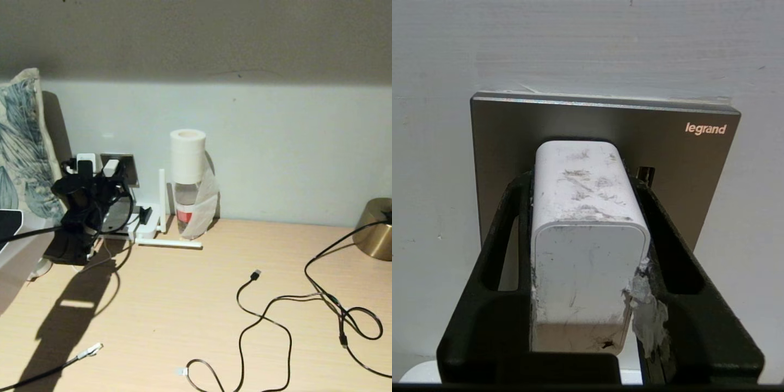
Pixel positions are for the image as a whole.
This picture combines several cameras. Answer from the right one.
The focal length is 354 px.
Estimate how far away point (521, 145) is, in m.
0.121
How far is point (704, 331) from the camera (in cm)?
6.9
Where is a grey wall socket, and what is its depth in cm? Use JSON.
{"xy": [687, 158], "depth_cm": 12.0}
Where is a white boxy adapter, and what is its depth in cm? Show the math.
Pixel: (587, 229)
Edge pixels: (531, 245), (647, 249)
Apparent size = √((647 - 531)² + (249 - 245)²) = 116 px
True size ≈ 3.0 cm
Distance from the camera = focal length · true size / apparent size = 354 · 3.0 / 116 = 9.2 cm
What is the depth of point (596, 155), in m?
0.112
